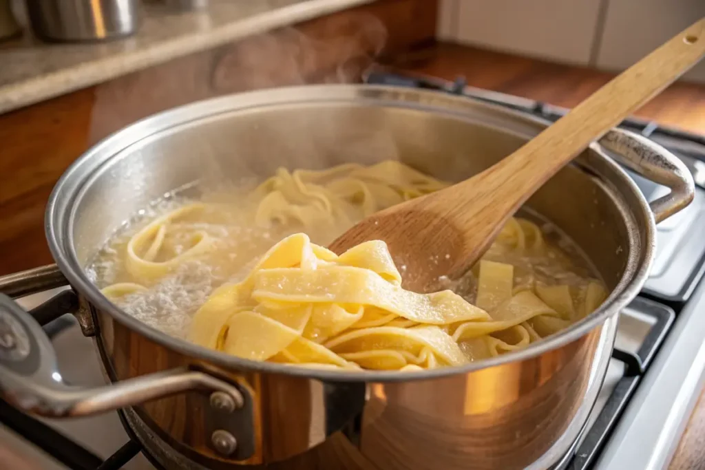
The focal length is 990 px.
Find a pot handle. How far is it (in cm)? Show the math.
Position in the image: (653, 169)
Endpoints: (613, 129), (688, 204)
Size in the image = √((688 − 613)² + (204 − 129)²) = 106 px
Physical size ≈ 5.1 cm
Depth = focal length × physical size ÷ size in the image = 990 × 5.1 ÷ 106 = 47.6 cm
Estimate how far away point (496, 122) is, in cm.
56.0
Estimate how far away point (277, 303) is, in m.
0.432
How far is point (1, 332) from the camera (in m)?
0.355
